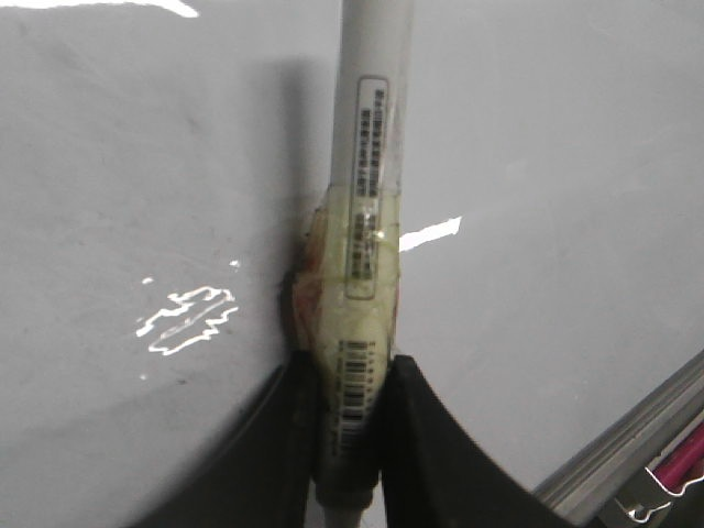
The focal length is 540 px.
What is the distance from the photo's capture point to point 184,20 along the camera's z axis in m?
0.122

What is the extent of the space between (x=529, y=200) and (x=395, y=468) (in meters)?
0.112

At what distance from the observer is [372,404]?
0.338 ft

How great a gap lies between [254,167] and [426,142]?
5.4cm

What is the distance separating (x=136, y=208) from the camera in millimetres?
115

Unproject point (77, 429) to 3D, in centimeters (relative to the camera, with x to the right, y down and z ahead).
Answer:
(-5.3, 3.6, 10.6)

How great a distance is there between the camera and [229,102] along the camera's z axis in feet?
0.416

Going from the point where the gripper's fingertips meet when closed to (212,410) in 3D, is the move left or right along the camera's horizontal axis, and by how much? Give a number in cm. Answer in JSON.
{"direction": "left", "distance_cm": 3.0}

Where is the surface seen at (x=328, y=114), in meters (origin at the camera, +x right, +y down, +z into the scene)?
(-0.006, -0.033, 0.141)

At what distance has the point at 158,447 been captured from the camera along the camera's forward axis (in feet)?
0.374

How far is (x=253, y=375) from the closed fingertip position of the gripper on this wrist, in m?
0.024

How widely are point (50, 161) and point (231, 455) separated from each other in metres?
0.070

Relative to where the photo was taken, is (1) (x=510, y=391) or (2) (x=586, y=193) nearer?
(1) (x=510, y=391)

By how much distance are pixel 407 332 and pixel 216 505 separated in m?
0.093

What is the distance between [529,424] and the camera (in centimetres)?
17.5

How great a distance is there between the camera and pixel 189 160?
12.2 cm

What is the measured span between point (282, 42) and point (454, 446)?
0.101 meters

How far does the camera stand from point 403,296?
0.151 m

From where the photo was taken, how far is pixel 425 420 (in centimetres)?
8.7

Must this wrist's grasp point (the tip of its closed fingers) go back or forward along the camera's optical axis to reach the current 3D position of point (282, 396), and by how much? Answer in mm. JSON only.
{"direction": "back", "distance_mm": 23}

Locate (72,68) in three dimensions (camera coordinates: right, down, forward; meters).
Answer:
(-0.056, -0.035, 0.110)

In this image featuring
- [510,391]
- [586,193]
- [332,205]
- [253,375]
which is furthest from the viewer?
[586,193]

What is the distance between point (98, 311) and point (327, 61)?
8.2cm

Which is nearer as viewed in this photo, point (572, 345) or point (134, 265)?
point (134, 265)

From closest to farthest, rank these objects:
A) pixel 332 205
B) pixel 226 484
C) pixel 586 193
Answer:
pixel 226 484 → pixel 332 205 → pixel 586 193

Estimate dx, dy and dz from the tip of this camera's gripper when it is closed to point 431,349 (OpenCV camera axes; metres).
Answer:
(0.023, -0.002, 0.039)

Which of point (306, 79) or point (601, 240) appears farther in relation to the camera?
point (601, 240)
